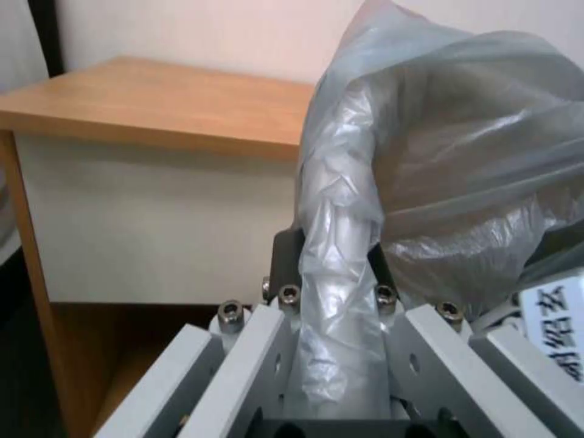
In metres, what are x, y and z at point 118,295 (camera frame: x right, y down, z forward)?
(-0.196, 0.066, 0.330)

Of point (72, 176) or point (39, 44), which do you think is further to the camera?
point (39, 44)

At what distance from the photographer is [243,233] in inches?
12.74

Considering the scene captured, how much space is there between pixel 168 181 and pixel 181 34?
13.83 inches

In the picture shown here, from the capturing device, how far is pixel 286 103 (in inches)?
16.64

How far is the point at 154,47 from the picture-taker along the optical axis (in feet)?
1.790

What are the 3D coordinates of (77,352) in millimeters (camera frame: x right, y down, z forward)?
(-286, 134, 388)

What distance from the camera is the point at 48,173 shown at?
0.271 metres

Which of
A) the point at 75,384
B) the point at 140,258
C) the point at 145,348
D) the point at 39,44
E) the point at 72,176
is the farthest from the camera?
the point at 145,348

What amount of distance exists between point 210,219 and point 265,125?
9.5 centimetres

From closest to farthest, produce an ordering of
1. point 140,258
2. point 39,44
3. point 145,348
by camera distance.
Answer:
point 140,258, point 39,44, point 145,348

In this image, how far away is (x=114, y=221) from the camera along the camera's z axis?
29.7 cm

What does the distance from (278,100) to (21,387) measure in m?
0.548

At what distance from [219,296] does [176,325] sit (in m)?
0.321

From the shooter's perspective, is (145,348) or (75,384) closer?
(75,384)

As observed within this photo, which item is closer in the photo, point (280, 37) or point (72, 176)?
point (72, 176)

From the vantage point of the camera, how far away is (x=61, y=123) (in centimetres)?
24.6

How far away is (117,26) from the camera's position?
1.726 ft

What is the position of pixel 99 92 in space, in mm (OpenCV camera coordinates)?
(-214, -104, 324)

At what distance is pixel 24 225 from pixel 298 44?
477 mm

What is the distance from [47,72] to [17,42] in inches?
3.10

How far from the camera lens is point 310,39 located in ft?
1.891

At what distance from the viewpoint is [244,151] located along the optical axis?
276 mm
